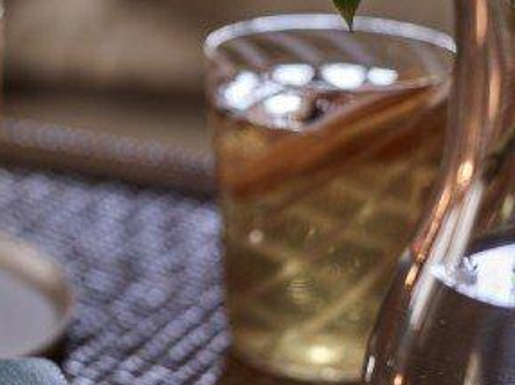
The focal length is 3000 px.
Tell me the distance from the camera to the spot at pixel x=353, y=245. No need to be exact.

Roughly 821 millimetres.

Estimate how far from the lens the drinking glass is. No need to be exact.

Roughly 817 millimetres.

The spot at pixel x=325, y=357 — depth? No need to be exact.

Roughly 840 millimetres.

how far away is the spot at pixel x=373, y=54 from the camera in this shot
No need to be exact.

Roughly 850 millimetres.

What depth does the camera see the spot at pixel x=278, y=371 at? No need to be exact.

Roughly 849 millimetres.

